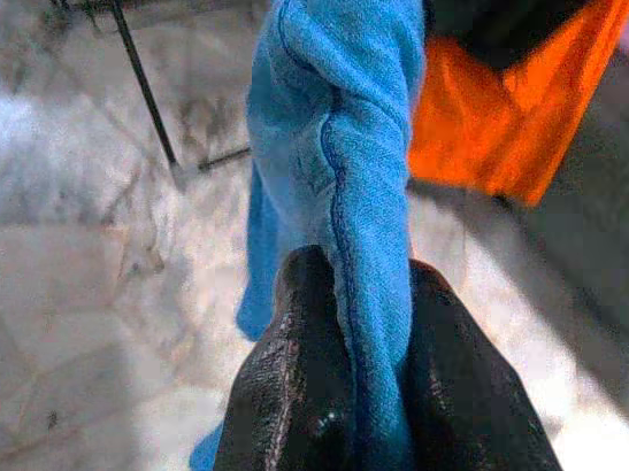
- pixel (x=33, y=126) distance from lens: 1056 millimeters.
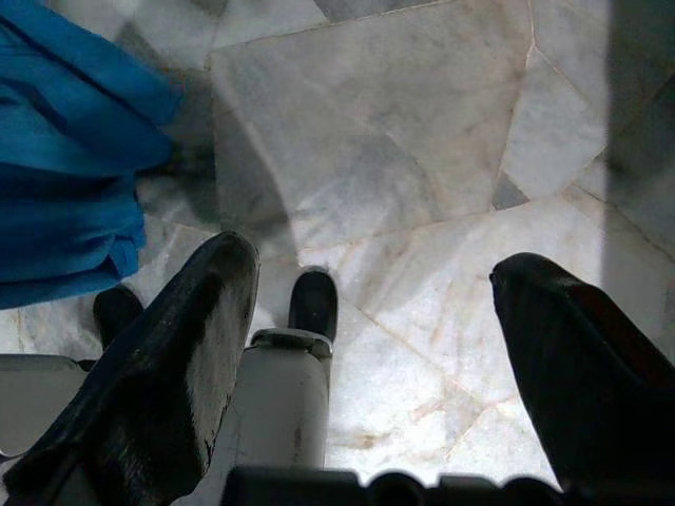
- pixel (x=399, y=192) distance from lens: 635 millimeters.
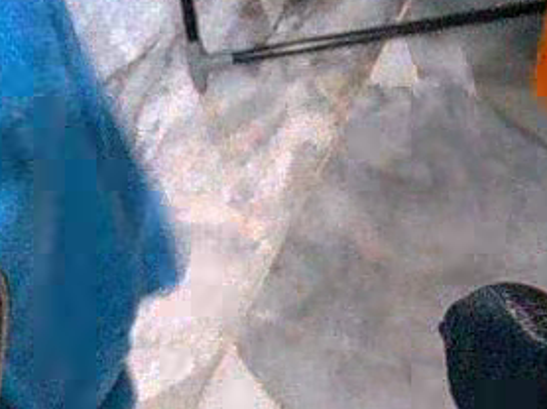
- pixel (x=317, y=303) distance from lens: 828 millimeters.
